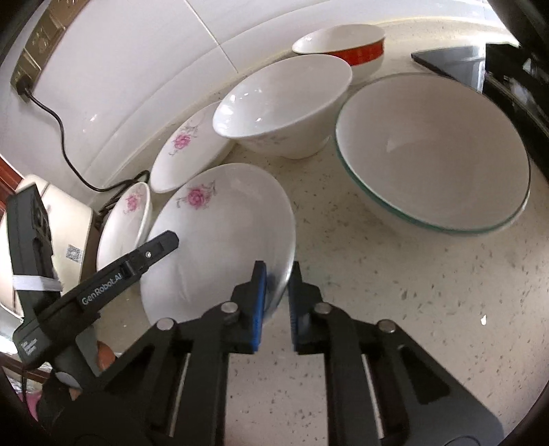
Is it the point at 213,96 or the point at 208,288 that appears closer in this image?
the point at 208,288

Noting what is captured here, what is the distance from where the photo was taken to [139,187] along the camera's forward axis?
268 mm

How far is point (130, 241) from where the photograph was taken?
259 mm

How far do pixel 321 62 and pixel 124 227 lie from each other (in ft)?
1.17

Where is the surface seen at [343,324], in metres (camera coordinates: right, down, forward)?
(0.023, 0.037, 0.065)

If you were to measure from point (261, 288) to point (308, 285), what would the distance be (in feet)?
0.07

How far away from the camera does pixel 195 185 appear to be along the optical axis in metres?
0.18

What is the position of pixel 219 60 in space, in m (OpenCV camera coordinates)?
(-0.075, -0.207, 0.211)

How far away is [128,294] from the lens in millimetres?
216

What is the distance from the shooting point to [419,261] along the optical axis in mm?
108

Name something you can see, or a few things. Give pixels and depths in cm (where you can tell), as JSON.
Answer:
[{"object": "white bowl", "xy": [285, 110]}, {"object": "counter", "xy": [395, 309], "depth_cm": 10.2}, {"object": "wide bowl", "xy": [436, 154], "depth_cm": 12.7}]

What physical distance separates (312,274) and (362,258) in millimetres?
35

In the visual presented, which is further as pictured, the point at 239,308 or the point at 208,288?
the point at 208,288

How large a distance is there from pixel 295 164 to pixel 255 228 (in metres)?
0.08

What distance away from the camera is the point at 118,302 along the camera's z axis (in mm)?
219

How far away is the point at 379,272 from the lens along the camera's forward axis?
117 millimetres

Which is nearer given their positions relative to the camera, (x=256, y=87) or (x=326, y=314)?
(x=326, y=314)

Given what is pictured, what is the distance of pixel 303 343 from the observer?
0.06 meters
